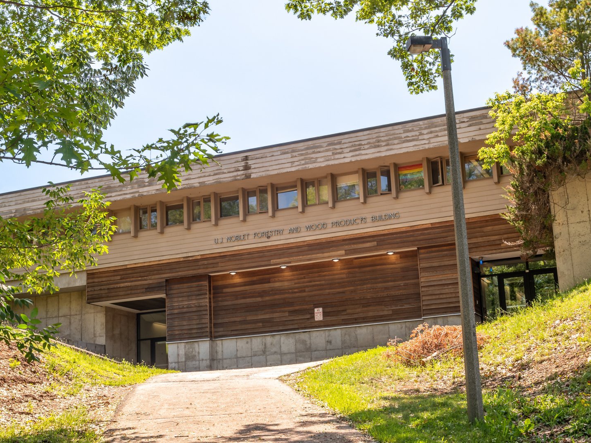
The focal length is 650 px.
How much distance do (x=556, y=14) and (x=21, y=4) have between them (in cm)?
2266

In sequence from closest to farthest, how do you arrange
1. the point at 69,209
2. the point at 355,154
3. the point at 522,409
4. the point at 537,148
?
the point at 522,409, the point at 69,209, the point at 537,148, the point at 355,154

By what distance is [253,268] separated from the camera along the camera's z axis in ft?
79.1

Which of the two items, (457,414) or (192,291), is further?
(192,291)

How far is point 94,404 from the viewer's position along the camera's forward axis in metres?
11.9

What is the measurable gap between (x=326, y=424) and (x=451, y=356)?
5.69 meters

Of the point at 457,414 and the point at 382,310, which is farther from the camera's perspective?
the point at 382,310

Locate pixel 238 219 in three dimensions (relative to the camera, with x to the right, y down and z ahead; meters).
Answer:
(-2.14, -0.07, 24.37)

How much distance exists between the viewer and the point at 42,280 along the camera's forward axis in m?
9.81

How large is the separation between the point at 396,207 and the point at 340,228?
2.11 metres

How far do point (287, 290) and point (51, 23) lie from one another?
48.5ft

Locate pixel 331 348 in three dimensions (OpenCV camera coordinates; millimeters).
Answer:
(1279, 4548, 23423)

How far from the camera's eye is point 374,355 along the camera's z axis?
16.9 meters

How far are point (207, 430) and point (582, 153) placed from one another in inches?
544

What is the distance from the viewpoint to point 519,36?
2485cm

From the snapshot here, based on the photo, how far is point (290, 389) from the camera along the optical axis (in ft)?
41.9

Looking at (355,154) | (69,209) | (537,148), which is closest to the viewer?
(69,209)

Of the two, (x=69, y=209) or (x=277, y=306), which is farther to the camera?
(x=277, y=306)

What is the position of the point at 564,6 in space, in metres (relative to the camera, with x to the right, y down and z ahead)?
(10.09, -8.09, 24.99)

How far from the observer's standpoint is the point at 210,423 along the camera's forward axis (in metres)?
9.09

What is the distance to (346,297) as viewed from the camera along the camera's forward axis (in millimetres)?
23694

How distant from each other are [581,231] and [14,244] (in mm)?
15010

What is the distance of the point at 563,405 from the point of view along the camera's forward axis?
7845 millimetres
